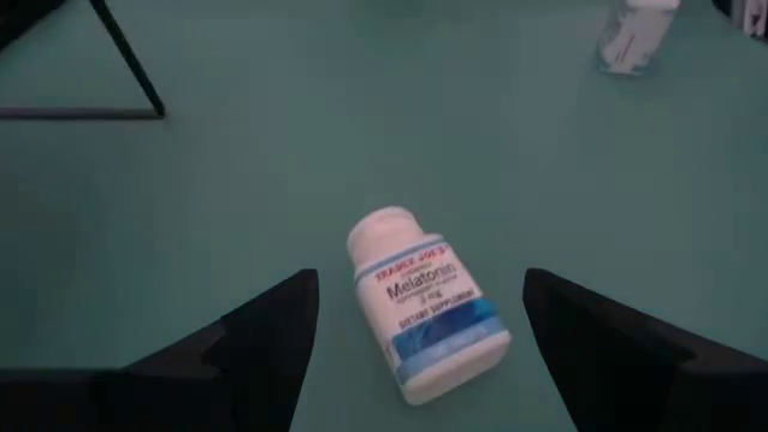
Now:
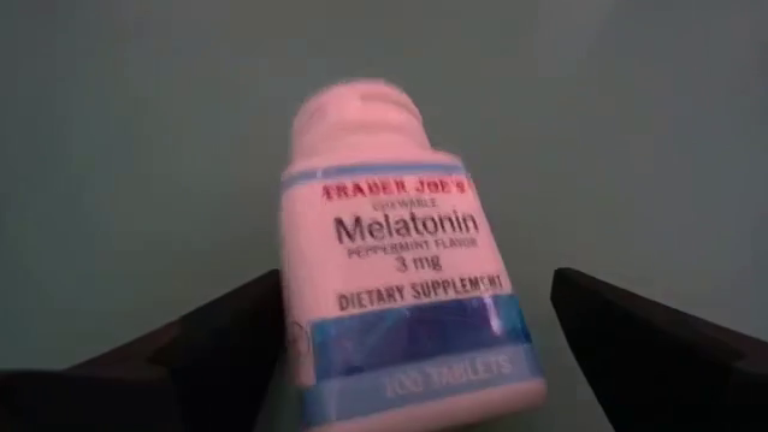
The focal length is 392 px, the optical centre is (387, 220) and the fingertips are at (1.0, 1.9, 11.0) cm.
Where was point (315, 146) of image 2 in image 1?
[365, 254]
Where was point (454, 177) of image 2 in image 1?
[438, 246]
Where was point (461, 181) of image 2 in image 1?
[442, 247]
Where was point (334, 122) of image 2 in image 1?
[370, 238]
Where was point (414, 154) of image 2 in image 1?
[415, 241]
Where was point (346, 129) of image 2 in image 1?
[377, 240]
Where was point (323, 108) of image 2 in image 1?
[362, 232]
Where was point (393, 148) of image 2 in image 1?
[403, 242]
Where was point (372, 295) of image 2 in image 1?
[413, 317]
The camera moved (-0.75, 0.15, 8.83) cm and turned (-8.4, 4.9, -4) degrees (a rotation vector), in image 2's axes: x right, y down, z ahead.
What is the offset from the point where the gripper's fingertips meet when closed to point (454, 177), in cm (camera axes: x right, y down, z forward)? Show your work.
Same point in image 1: (438, 246)
Lens distortion: small
Without the rotation = (438, 246) rotated by (8.4, -4.9, 4) degrees = (404, 191)
Parallax in x = 404 − 454 = -50 px
Pixels from centre = 404 − 387 = 17 px
Depth = (focal length × move right − pixels from centre × move ahead) ÷ parallax = (392 × (-0.75) − 17 × 8.83) ÷ (-50) = (-294 − 150.11) ÷ (-50) = -444.11 ÷ (-50) = 8.9 cm
Right of the camera = (x − centre x) × depth ÷ focal length = (454 − 387) × 8.9 ÷ 392 = 1.5 cm
Down from the camera = (y − centre y) × depth ÷ focal length = (177 − 220) × 8.9 ÷ 392 = -1.0 cm
From the fingertips = (right, down, depth) − fingertips = (1.5, -1.0, 8.9) − (1.0, 1.9, 11.0) = (0.5, -2.9, -2.1) cm
Between the fingers? no
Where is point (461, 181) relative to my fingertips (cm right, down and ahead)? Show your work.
Same point in image 1: (442, 247)
Lens distortion: small
Without the rotation = (442, 247) rotated by (8.4, -4.9, 4) degrees = (408, 192)
Parallax in x = 408 − 461 = -53 px
Pixels from centre = 408 − 387 = 21 px
Depth = (focal length × move right − pixels from centre × move ahead) ÷ parallax = (392 × (-0.75) − 21 × 8.83) ÷ (-53) = (-294 − 185.43) ÷ (-53) = -479.43 ÷ (-53) = 9.0 cm
Right of the camera = (x − centre x) × depth ÷ focal length = (461 − 387) × 9.0 ÷ 392 = 1.7 cm
Down from the camera = (y − centre y) × depth ÷ focal length = (181 − 220) × 9.0 ÷ 392 = -0.9 cm
From the fingertips = (right, down, depth) − fingertips = (1.7, -0.9, 9.0) − (1.0, 1.9, 11.0) = (0.7, -2.8, -2.0) cm
Between the fingers? no
